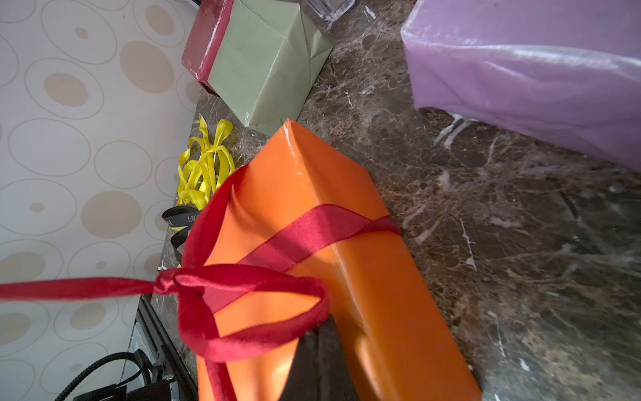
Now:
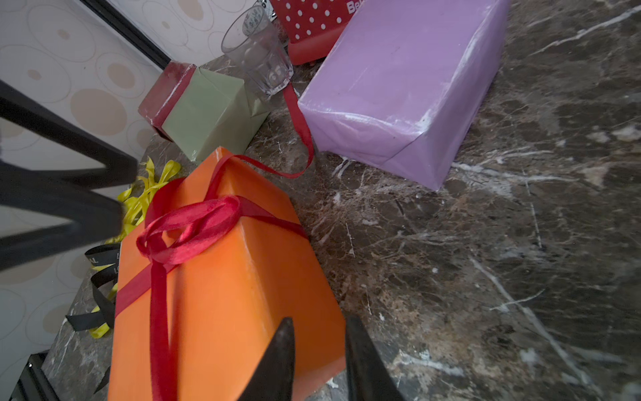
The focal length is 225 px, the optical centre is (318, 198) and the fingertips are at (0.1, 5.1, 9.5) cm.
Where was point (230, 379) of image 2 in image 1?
out of view
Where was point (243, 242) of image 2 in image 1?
[347, 285]
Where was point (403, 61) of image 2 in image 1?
out of view
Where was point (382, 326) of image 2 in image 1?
[526, 378]
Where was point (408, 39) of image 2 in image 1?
out of view
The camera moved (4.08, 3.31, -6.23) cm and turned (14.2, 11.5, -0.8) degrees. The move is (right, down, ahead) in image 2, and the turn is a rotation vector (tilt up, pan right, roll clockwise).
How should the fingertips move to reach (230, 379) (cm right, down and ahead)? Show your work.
In image 1: out of view, so can't triangulate
Depth ≈ 11.0 cm
Right of the camera ≈ -4.3 cm
Down from the camera ≈ 8.2 cm
Offset = (right, down, depth) − fingertips = (-4.3, 8.2, 11.0) − (0.1, 5.1, 9.5) = (-4.4, 3.1, 1.5) cm
Between the fingers? no
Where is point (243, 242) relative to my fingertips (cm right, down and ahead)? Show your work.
In image 1: (347, 285)
Lens distortion: small
Corrected for the turn = (347, 285) rotated by (-14.2, -11.5, 0.8) degrees = (300, 357)
Shift in y = 357 − 242 = 115 px
Pixels from centre = 357 − 198 = 159 px
Depth = (focal length × move down − pixels from centre × move ahead) ÷ shift = (225 × 3.31 − 159 × (-6.23)) ÷ 115 = (744.75 − (-990.57)) ÷ 115 = 1735.32 ÷ 115 = 15.1 cm
Right of the camera ≈ -5.1 cm
Down from the camera ≈ 2.7 cm
Offset = (right, down, depth) − fingertips = (-5.1, 2.7, 15.1) − (0.1, 5.1, 9.5) = (-5.2, -2.4, 5.6) cm
Between the fingers? no
